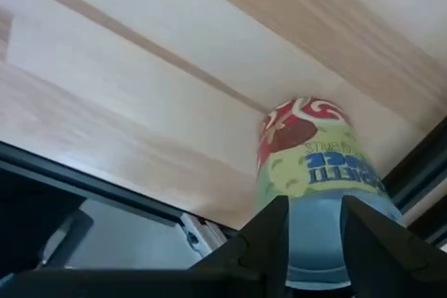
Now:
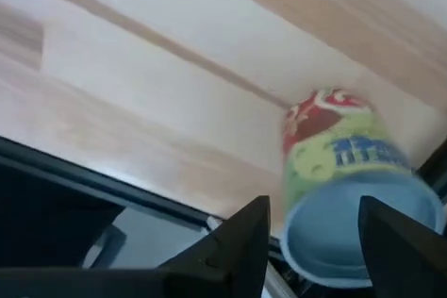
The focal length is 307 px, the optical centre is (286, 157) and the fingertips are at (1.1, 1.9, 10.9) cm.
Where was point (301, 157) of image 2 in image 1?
[277, 168]
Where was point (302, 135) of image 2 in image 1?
[278, 145]
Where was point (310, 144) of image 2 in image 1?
[286, 156]
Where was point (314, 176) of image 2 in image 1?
[288, 190]
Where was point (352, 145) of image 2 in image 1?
[325, 161]
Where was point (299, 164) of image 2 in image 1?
[275, 176]
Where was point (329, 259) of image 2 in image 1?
[300, 265]
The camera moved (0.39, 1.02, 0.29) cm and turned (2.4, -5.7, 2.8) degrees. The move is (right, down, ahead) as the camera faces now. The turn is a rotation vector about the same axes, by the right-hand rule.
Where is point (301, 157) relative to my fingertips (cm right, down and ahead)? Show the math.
Match in image 1: (277, 168)
Lens distortion: small
Corrected for the turn = (277, 168) rotated by (-2.4, 5.7, -2.8) degrees = (308, 181)
Shift in y = 181 - 157 = 24 px
Pixels from centre = 181 - 157 = 24 px
Depth = (focal length * move down - pixels from centre * move ahead) / shift = (307 * 1.02 - 24 * 0.29) / 24 = (313.14 - 6.96) / 24 = 306.18 / 24 = 12.8 cm
Right of the camera = (x - centre x) * depth / focal length = (301 - 286) * 12.8 / 307 = 0.6 cm
Down from the camera = (y - centre y) * depth / focal length = (157 - 157) * 12.8 / 307 = 0.0 cm
Offset = (right, down, depth) - fingertips = (0.6, 0.0, 12.8) - (1.1, 1.9, 10.9) = (-0.5, -1.9, 1.9) cm
Would the fingertips close on that exact spot? no
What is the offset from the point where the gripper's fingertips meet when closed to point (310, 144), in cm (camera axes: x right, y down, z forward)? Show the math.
Match in image 1: (286, 156)
Lens distortion: small
Corrected for the turn = (286, 156) rotated by (-2.4, 5.7, -2.8) degrees = (317, 168)
Shift in y = 168 - 144 = 24 px
Pixels from centre = 168 - 157 = 11 px
Depth = (focal length * move down - pixels from centre * move ahead) / shift = (307 * 1.02 - 11 * 0.29) / 24 = (313.14 - 3.19) / 24 = 309.95 / 24 = 12.9 cm
Right of the camera = (x - centre x) * depth / focal length = (310 - 286) * 12.9 / 307 = 1.0 cm
Down from the camera = (y - centre y) * depth / focal length = (144 - 157) * 12.9 / 307 = -0.5 cm
Offset = (right, down, depth) - fingertips = (1.0, -0.5, 12.9) - (1.1, 1.9, 10.9) = (-0.1, -2.4, 2.0) cm
Would the fingertips close on that exact spot? no
